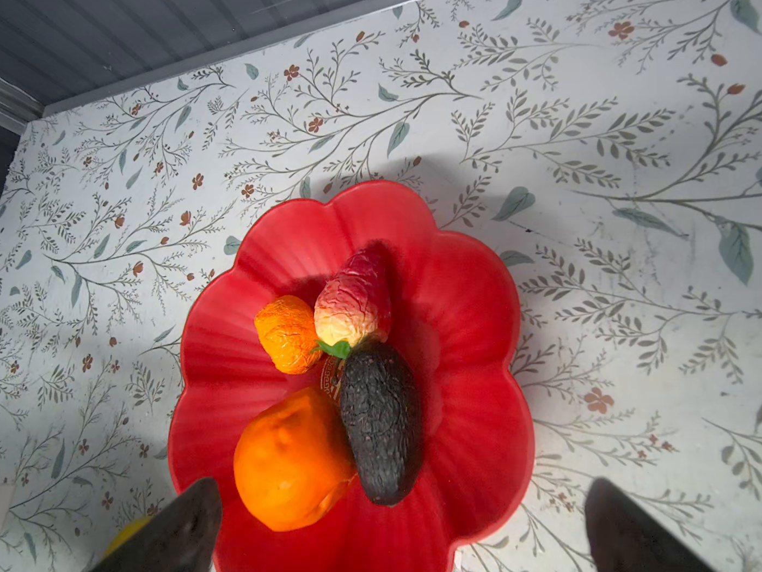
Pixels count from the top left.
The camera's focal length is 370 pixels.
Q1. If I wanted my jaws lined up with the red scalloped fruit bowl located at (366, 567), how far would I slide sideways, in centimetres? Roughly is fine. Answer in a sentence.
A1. The arm's lateral step to align the jaws with the red scalloped fruit bowl is 2 centimetres left.

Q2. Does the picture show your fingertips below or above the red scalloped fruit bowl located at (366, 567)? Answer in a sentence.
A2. In the picture, the fingertips are above the red scalloped fruit bowl located at (366, 567).

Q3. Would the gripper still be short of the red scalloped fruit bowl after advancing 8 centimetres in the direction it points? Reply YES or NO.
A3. NO

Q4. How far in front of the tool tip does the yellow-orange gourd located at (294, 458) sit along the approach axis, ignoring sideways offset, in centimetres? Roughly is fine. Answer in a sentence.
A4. The yellow-orange gourd located at (294, 458) lies ahead of the gripper tips, along the gripper axis, by 8 centimetres.

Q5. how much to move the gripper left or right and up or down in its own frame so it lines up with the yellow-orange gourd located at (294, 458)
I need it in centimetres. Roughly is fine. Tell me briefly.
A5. Move 6 centimetres left and 8 centimetres down.

